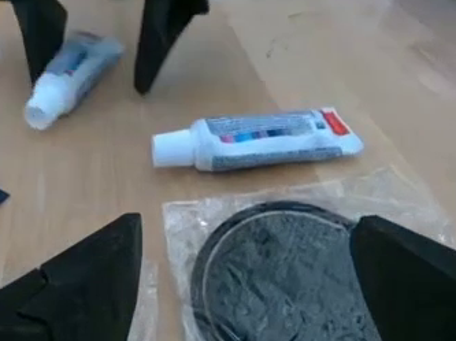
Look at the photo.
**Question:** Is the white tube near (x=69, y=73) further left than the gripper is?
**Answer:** Yes.

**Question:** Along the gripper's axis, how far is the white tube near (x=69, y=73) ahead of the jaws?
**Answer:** Around 0.157 m.

